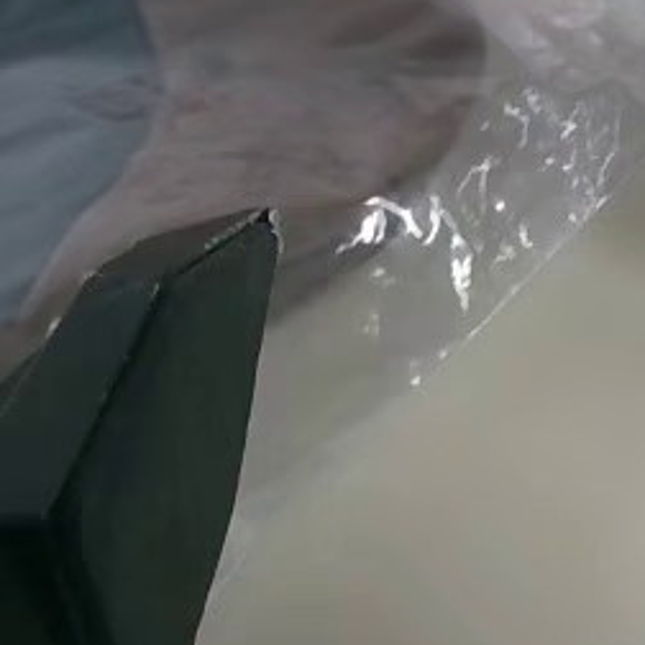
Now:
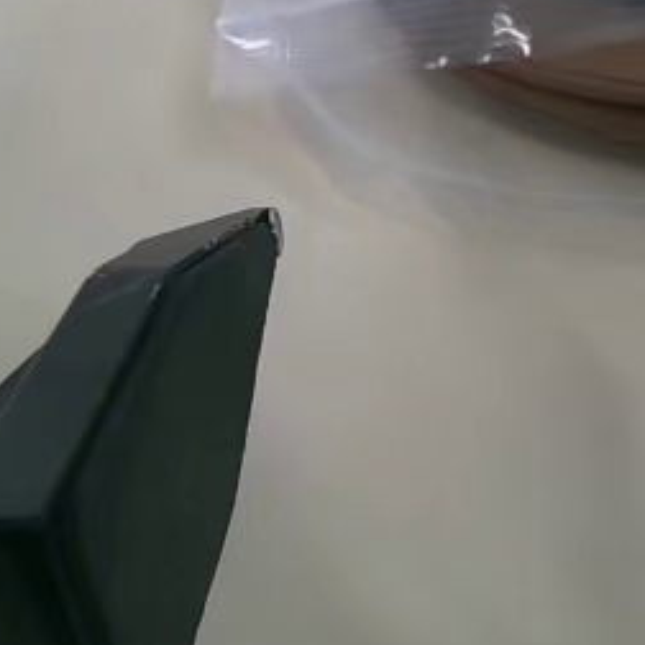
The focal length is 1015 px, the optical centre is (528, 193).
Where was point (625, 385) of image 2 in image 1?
[277, 538]
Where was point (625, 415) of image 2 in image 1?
[281, 566]
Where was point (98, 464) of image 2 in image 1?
on the gripper
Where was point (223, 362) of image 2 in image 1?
on the gripper
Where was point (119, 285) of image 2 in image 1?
on the gripper
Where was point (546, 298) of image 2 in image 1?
hidden
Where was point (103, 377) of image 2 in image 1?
on the gripper
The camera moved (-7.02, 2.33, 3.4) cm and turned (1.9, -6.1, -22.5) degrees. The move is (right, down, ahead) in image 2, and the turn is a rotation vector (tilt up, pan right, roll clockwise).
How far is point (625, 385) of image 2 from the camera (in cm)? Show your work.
Match in image 1: (277, 538)
Lens distortion: small
With the camera's turn undone = (277, 538) rotated by (-1.9, 6.1, 22.5) degrees = (268, 465)
Disparity in x = 268 - 625 = -357 px
Pixels from centre = 268 - 528 = -260 px
Depth = (focal length · move right - pixels from centre · move ahead) / disparity = (1015 · (-7.02) - (-260) · 3.4) / (-357) = (-7125.3 - (-884)) / (-357) = -6241.3 / (-357) = 17.5 cm
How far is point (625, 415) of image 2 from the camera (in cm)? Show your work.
Match in image 1: (281, 566)
Lens distortion: small
With the camera's turn undone = (281, 566) rotated by (-1.9, 6.1, 22.5) degrees = (261, 492)
Disparity in x = 261 - 625 = -364 px
Pixels from centre = 261 - 528 = -267 px
Depth = (focal length · move right - pixels from centre · move ahead) / disparity = (1015 · (-7.02) - (-267) · 3.4) / (-364) = (-7125.3 - (-907.8)) / (-364) = -6217.5 / (-364) = 17.1 cm
